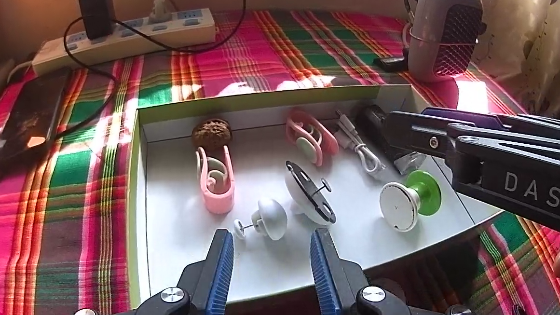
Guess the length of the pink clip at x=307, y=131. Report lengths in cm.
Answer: About 4.1 cm.
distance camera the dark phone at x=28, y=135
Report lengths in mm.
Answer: Maybe 207 mm.
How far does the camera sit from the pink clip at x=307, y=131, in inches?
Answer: The pink clip at x=307, y=131 sits about 9.1 in away.
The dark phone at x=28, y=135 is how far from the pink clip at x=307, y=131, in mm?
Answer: Just about 253 mm.
